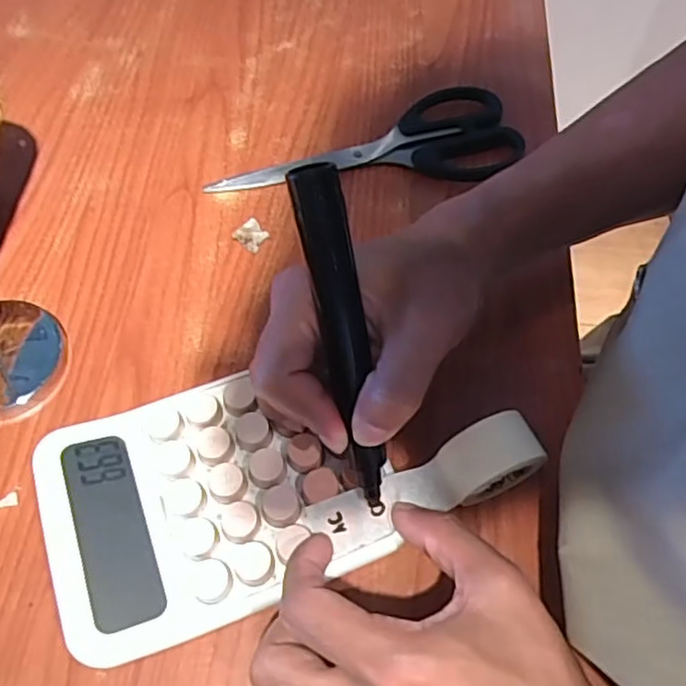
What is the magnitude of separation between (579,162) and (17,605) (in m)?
0.326

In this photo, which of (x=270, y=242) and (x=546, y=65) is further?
(x=546, y=65)

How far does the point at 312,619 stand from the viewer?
23.7cm

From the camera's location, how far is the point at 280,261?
0.394 m

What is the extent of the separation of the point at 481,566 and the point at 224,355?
17.9 centimetres

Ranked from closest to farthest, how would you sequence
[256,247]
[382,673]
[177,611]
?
[382,673] → [177,611] → [256,247]

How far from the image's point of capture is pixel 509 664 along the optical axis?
234mm

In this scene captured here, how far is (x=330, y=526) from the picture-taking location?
0.289 metres

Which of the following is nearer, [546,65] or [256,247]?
[256,247]

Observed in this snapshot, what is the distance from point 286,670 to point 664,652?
0.134 m

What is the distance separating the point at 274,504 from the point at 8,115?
0.346m

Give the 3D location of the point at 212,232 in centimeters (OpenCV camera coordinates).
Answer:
(-8.1, -6.8, 40.6)

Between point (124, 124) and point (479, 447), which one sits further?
point (124, 124)

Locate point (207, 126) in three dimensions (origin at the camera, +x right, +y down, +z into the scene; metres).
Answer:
(-0.093, -0.149, 0.451)

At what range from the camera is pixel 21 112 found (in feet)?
1.499

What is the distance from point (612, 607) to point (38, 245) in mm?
361

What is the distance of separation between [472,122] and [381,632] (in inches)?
13.25

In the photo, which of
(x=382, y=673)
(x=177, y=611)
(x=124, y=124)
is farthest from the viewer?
(x=124, y=124)

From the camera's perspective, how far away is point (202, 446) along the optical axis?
1.012ft

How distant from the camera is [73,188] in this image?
423 millimetres

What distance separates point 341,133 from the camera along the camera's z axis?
450mm

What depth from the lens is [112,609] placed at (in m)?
0.274

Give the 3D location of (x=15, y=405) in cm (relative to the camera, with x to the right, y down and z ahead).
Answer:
(-17.2, 3.3, 34.5)
